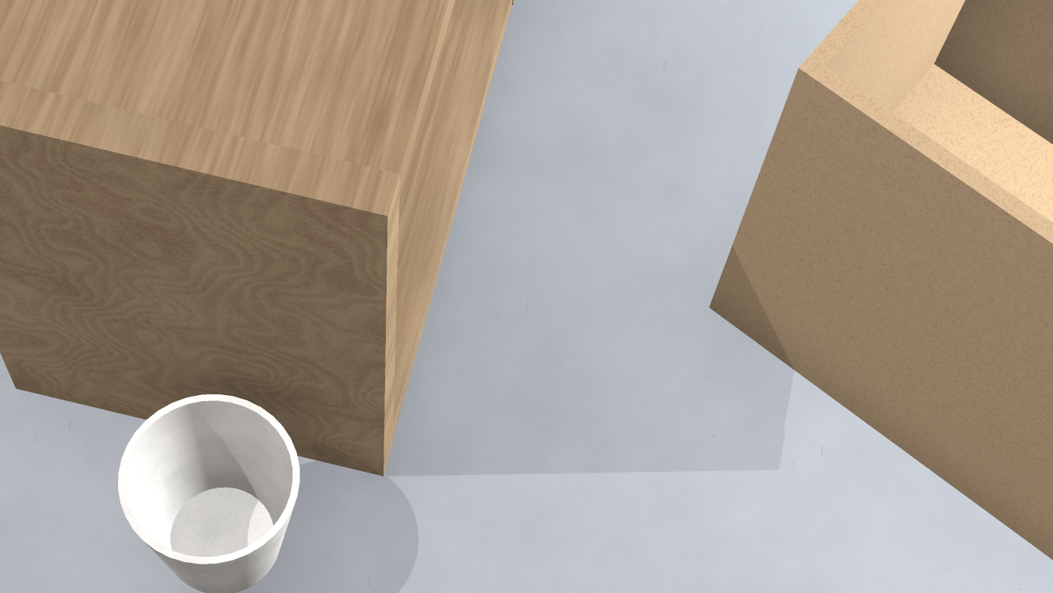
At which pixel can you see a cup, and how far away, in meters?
(211, 490), 0.879 meters

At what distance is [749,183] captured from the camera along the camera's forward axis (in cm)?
97.5

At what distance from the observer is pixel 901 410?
89.0cm

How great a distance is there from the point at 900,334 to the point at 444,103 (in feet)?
0.870

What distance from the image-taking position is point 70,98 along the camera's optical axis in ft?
2.197

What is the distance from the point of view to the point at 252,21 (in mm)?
689

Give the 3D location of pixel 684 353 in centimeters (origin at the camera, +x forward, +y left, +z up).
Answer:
(93.1, -7.7, -2.8)

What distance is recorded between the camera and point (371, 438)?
0.852 metres

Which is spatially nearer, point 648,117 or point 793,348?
point 793,348

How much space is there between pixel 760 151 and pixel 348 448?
27.3cm

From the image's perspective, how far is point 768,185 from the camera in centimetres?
82.3

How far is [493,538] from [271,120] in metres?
0.284

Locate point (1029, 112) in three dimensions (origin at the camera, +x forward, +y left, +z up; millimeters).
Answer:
(989, -260, 95)

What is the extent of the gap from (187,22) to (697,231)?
0.350 m

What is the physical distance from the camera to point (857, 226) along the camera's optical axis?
2.625 feet

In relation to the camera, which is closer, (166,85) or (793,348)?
(166,85)

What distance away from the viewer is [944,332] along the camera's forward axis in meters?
0.816

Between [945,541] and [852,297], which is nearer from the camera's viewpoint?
[852,297]
